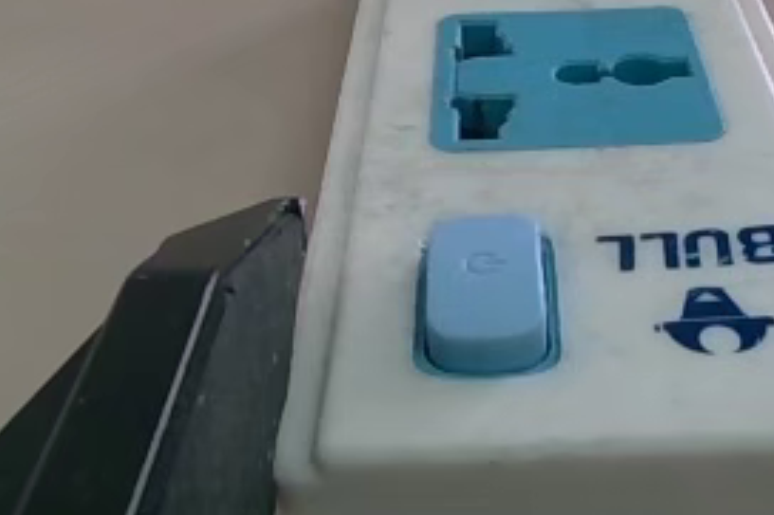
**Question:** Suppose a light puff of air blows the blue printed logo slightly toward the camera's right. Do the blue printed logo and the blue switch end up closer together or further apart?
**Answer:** further apart

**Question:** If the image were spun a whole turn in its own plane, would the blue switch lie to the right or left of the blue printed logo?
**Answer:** left

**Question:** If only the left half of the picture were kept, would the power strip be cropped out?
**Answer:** yes

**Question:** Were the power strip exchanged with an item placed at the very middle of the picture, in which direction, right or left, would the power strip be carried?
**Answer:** left

